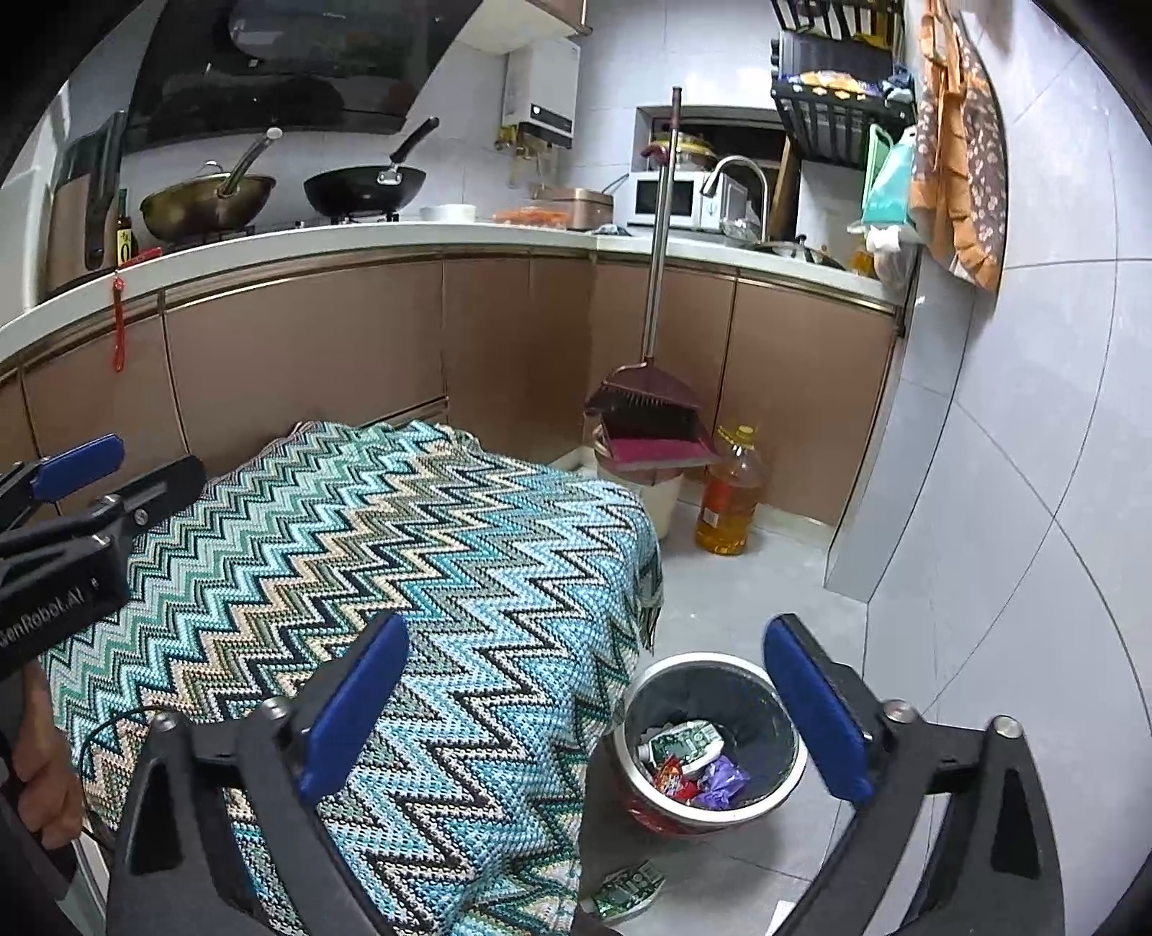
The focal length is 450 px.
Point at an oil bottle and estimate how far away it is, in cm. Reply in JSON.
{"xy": [738, 479], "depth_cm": 110.1}
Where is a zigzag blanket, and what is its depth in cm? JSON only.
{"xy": [522, 573], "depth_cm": 38.7}
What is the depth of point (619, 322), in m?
1.295
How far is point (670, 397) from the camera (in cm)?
108.4
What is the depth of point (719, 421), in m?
1.254
